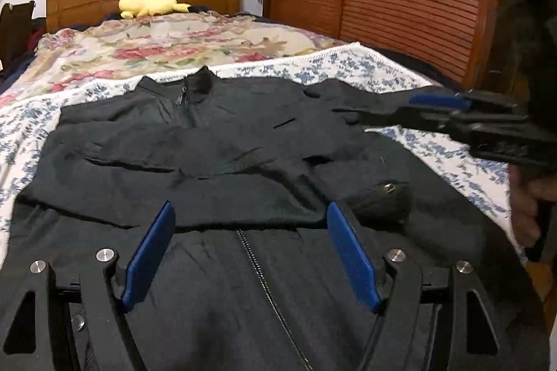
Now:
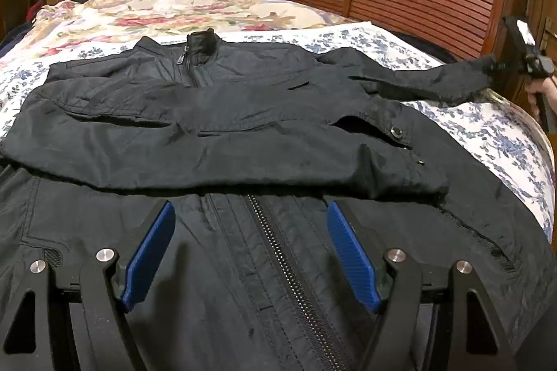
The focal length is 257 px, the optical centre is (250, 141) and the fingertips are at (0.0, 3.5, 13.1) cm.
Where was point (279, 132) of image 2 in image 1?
[266, 173]
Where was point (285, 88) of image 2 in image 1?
[272, 126]
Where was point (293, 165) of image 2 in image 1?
[279, 203]
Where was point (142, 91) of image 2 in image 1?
[148, 136]
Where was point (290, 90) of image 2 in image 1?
[277, 128]
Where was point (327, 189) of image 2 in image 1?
[306, 226]
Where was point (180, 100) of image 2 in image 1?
[181, 144]
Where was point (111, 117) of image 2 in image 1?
[124, 163]
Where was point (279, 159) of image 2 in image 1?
[266, 198]
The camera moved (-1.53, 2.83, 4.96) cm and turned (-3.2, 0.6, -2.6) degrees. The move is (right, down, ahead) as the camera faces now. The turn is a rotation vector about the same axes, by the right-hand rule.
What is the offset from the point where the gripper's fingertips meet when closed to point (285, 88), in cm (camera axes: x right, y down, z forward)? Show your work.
Match in image 1: (272, 126)
Lens distortion: small
With the camera's turn undone = (272, 126) rotated by (3.2, -0.6, 2.6) degrees = (270, 113)
Shift in y = 113 − 88 = 25 px
Pixels from centre = 113 − 141 = -28 px
Depth = (focal length × move down − pixels from centre × move ahead) / shift = (257 × 2.83 − (-28) × 4.96) / 25 = (727.31 − (-138.88)) / 25 = 866.19 / 25 = 34.6 cm
Right of the camera ≈ 4.8 cm
Down from the camera ≈ -7.3 cm
From the fingertips = (right, down, depth) − fingertips = (4.8, -7.3, 34.6) − (0.0, 3.5, 13.1) = (4.8, -10.8, 21.5) cm
Between the fingers? no
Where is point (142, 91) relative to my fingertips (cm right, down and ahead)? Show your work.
Match in image 1: (148, 136)
Lens distortion: too large to triangulate
Estimated depth ≈ 28.1 cm
Right of the camera ≈ -12.8 cm
Down from the camera ≈ -6.0 cm
From the fingertips = (right, down, depth) − fingertips = (-12.8, -6.0, 28.1) − (0.0, 3.5, 13.1) = (-12.8, -9.5, 15.0) cm
Between the fingers? no
